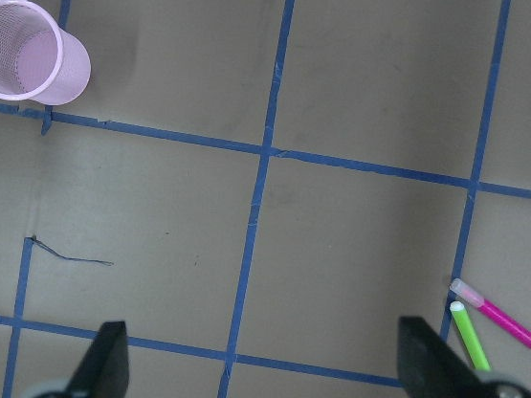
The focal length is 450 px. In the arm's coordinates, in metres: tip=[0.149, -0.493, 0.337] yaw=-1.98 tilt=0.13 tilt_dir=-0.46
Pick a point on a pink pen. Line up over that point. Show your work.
Pink pen: pixel (459, 287)
Where the gripper would land: (236, 224)
Gap right in the picture ≈ 0.247 m
Gap up in the picture ≈ -0.075 m
Picture right, in the arm's axes = (cos(yaw), sin(yaw)) = (cos(-1.98), sin(-1.98)) = (-0.398, -0.917)
Picture up, in the arm's axes = (-sin(yaw), cos(yaw)) = (0.917, -0.398)
Move = gap right × picture right + gap up × picture up = 0.247 × (-0.398, -0.917) + (-0.075) × (0.917, -0.398) = (-0.167, -0.197) m
Target = tip + move = (0.149, -0.493) + (-0.167, -0.197) = (-0.018, -0.690) m
Length of the move = √((-0.167)² + (-0.197)²) = 0.258 m
Lined up before the move (within 0.02 m)? 0.258 ≥ 0.02, so no
